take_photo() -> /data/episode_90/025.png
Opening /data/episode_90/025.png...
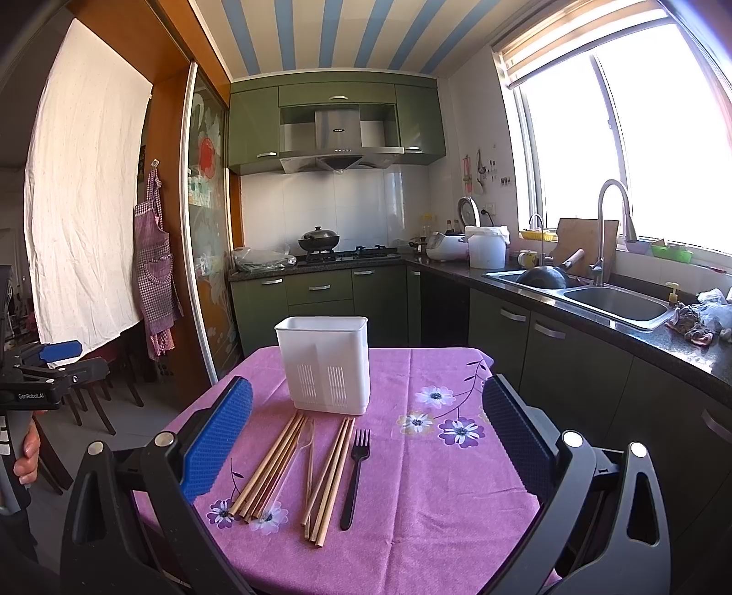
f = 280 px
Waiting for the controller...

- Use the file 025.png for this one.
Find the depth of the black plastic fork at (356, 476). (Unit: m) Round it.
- Approximately 0.3 m.
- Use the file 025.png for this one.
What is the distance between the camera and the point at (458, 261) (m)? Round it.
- Approximately 1.7 m.
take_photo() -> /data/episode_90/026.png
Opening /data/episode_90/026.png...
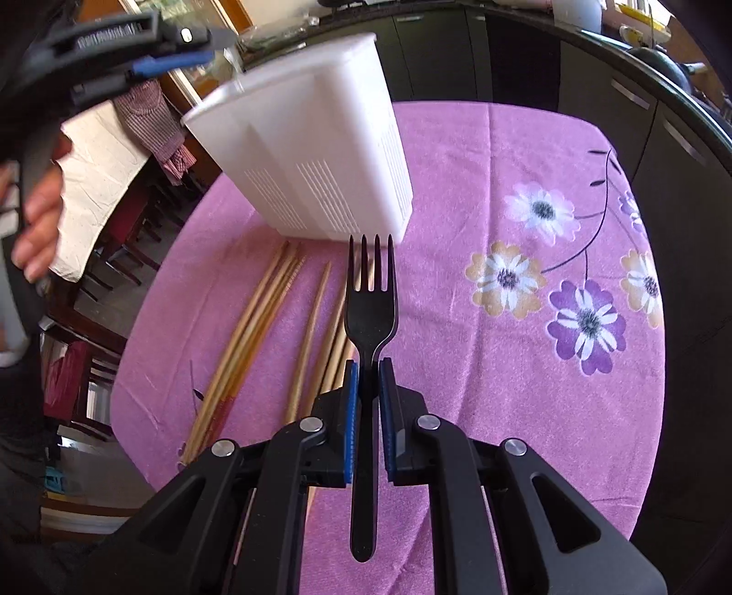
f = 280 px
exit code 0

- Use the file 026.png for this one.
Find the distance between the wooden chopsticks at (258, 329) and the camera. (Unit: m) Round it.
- Approximately 0.2 m.
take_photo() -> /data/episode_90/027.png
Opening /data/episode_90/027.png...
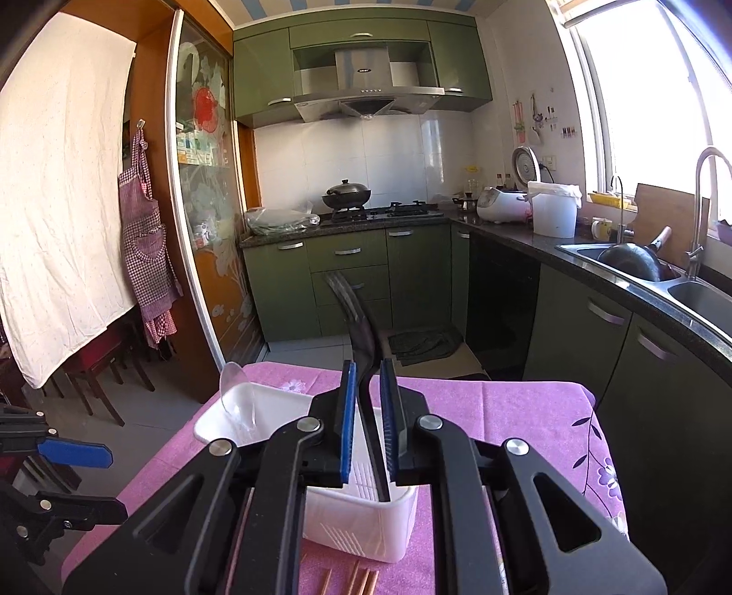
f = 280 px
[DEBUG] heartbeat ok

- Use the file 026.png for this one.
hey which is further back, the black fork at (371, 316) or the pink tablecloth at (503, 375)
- The pink tablecloth.
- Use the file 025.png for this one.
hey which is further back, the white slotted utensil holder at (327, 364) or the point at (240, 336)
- The point at (240, 336).
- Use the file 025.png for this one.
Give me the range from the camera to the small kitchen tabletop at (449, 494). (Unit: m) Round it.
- Approximately 0.3 m.
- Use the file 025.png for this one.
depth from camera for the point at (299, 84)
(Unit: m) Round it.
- Approximately 1.7 m.
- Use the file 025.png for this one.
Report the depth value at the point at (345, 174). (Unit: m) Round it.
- Approximately 2.3 m.
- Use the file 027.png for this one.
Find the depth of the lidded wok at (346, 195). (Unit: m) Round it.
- Approximately 1.7 m.
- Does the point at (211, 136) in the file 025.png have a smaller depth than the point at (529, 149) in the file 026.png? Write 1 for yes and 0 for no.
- 0
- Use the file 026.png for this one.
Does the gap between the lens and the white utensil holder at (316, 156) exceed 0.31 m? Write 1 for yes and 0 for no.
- 0
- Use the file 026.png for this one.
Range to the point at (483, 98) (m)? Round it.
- Approximately 1.2 m.
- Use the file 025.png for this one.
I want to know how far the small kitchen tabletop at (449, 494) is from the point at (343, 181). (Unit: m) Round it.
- Approximately 2.5 m.
